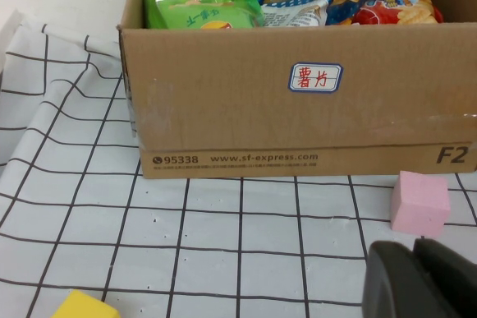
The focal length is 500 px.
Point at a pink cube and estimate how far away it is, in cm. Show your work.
Location: (421, 198)
Endpoints: (391, 200), (450, 209)
Size in pixels = √((450 − 391)² + (209 − 200)²) = 60 px
Real size ≈ 4.6 cm
Distance = focal length × real size ÷ size in pixels = 500 × 4.6 ÷ 60 = 38.3 cm
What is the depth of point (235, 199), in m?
0.436
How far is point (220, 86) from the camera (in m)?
0.373
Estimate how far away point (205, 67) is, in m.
0.361
